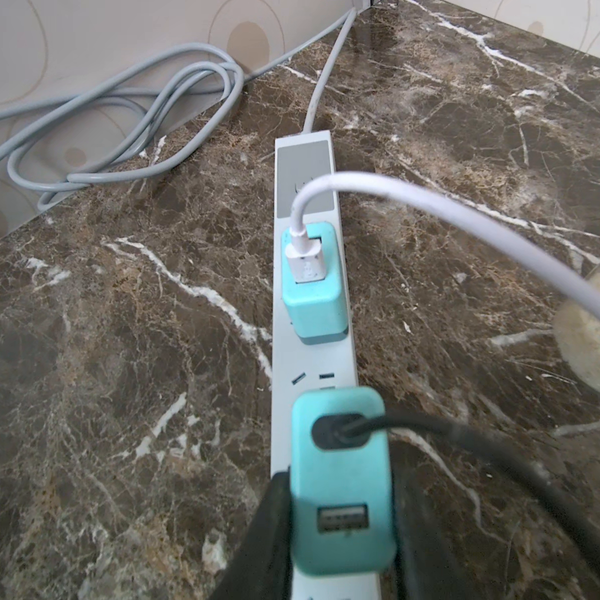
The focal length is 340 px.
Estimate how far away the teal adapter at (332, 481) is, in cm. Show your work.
Physical size ~ 2.5 cm
Opposite edges: (290, 484), (391, 478)
Size in the image = sqrt((391 - 290)**2 + (484 - 478)**2) = 101 px
Distance from the camera = focal length * physical size / size in the image = 340 * 2.5 / 101 = 8.4 cm
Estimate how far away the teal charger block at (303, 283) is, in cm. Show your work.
Physical size ~ 2.6 cm
Opposite edges: (282, 286), (343, 280)
Size in the image = sqrt((343 - 282)**2 + (286 - 280)**2) = 61 px
Distance from the camera = focal length * physical size / size in the image = 340 * 2.6 / 61 = 14.5 cm
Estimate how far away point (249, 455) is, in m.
0.185
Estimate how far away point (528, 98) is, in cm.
29.8
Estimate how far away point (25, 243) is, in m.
0.274
